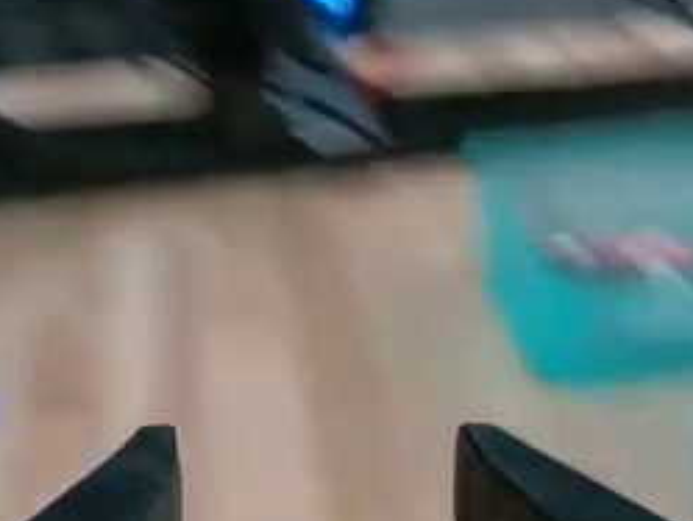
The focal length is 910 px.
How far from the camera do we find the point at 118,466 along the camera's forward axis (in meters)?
0.088

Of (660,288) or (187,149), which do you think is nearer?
(660,288)

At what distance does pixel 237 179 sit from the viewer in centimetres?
57.4

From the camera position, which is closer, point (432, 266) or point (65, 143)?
point (432, 266)

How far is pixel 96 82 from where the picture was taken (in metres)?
0.687

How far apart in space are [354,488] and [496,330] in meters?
0.126

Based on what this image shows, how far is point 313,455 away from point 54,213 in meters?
0.251

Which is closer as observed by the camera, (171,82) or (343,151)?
(343,151)

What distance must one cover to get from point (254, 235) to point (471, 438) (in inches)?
16.81

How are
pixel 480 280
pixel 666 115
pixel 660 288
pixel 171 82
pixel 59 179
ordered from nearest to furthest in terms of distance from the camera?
pixel 660 288
pixel 480 280
pixel 59 179
pixel 666 115
pixel 171 82

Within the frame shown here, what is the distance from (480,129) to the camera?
1.987ft

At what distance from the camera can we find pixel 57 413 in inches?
15.97

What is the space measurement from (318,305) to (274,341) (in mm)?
36

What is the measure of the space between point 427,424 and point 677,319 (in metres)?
0.118

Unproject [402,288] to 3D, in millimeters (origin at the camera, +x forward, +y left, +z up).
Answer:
(487, -28, -15)

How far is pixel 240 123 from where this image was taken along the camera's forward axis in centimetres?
56.0

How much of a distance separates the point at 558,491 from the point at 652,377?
0.365 m

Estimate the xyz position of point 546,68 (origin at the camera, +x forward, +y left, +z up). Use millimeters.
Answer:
(684, -143, 138)

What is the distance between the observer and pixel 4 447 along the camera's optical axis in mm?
387

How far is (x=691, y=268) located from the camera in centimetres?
48.8

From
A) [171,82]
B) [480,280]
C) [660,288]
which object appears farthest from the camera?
[171,82]

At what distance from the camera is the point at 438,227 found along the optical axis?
1.755ft

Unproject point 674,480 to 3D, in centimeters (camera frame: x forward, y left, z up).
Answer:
(38.4, -13.5, -9.2)
